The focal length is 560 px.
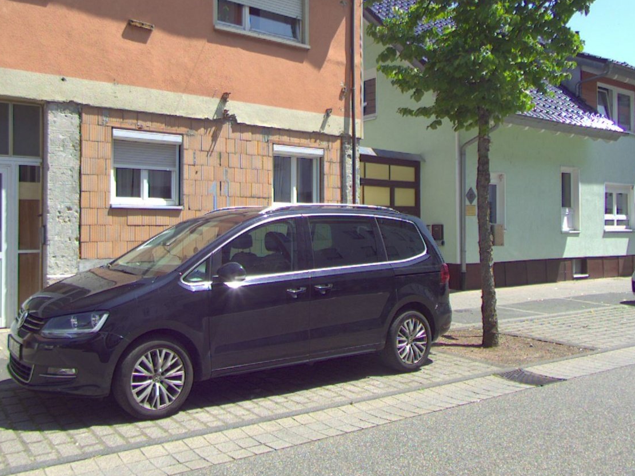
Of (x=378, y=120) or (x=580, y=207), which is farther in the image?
(x=580, y=207)

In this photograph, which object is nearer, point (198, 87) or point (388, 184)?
point (198, 87)

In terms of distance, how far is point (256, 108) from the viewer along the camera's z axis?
10251 millimetres

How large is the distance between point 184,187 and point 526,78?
5.31 meters

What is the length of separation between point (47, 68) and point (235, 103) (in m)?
3.33

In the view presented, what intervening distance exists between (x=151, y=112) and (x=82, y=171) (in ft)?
4.87

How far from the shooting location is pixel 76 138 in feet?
26.6

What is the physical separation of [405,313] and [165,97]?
532 centimetres

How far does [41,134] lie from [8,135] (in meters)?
0.47

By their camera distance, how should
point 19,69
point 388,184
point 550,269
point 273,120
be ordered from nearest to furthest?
point 19,69
point 273,120
point 388,184
point 550,269

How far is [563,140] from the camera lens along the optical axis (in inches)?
682

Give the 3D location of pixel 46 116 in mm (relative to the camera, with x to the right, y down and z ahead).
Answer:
(-4008, -1723, 7783)

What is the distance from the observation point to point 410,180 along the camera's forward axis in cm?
1474

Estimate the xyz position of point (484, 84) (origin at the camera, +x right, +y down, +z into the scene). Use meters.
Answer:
(2.05, -1.84, 7.35)

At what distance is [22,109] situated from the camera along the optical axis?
7796 millimetres

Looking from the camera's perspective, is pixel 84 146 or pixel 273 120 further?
pixel 273 120

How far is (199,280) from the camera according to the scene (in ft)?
15.5

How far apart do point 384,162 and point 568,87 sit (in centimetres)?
758

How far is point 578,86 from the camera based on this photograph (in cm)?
1812

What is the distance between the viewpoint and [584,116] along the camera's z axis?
16.4 metres

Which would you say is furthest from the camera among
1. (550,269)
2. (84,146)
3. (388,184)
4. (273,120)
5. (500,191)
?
(550,269)

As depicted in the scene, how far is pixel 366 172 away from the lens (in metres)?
13.6

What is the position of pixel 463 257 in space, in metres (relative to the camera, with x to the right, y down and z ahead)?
(3.45, 0.44, 14.31)
